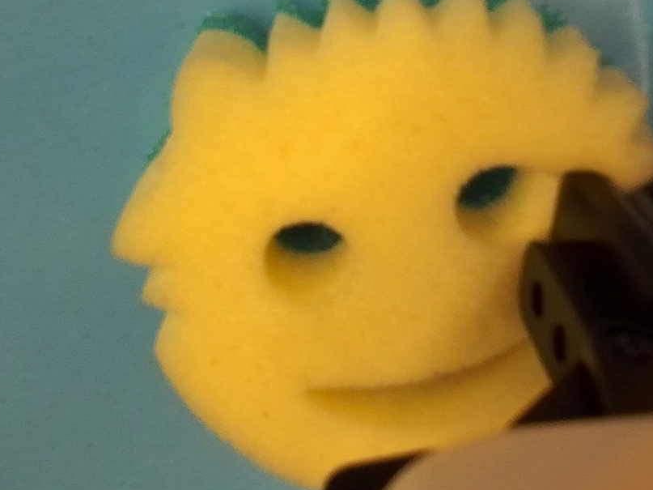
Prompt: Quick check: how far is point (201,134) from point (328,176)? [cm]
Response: 2.3 cm

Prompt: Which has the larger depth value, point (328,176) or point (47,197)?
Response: point (47,197)

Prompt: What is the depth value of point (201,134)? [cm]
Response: 14.5 cm

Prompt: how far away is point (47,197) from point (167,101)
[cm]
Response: 3.4 cm

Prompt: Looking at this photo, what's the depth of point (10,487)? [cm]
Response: 21.4 cm

